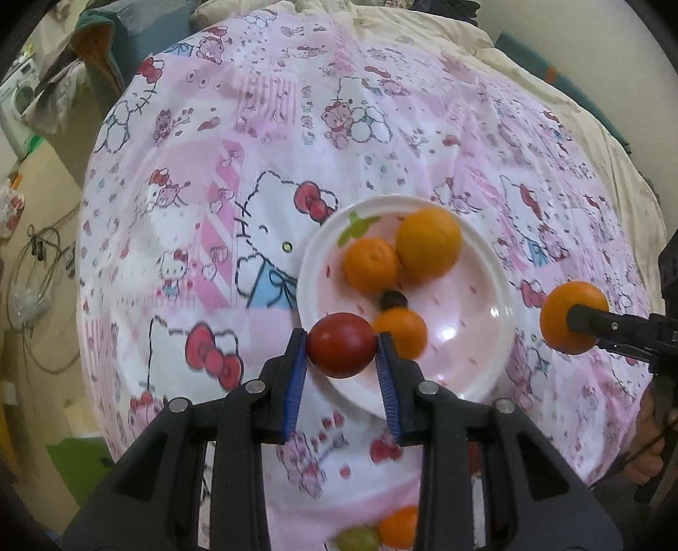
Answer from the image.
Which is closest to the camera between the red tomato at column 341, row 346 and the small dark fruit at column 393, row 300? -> the red tomato
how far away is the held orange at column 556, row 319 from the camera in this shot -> roughly 5.4 inches
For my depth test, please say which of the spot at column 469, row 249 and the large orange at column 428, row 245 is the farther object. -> the spot at column 469, row 249
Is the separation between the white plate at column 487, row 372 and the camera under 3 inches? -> no
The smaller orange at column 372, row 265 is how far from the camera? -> roughly 7.7 inches
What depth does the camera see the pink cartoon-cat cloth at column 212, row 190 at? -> roughly 7.7 inches
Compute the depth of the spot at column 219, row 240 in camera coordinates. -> roughly 7.1 inches
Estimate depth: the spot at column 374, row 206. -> roughly 9.0 inches
